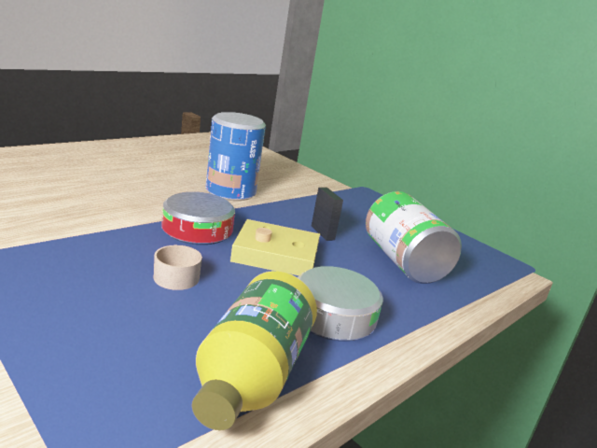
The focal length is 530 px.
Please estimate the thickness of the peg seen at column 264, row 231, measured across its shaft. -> 2cm
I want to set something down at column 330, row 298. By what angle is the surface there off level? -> 0 degrees
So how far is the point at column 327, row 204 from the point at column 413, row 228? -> 12cm
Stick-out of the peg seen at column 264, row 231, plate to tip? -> 1cm
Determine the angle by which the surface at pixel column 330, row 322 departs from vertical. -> 0 degrees
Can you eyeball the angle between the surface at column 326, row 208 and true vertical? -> 0 degrees
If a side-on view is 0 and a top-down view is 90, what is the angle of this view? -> 24 degrees
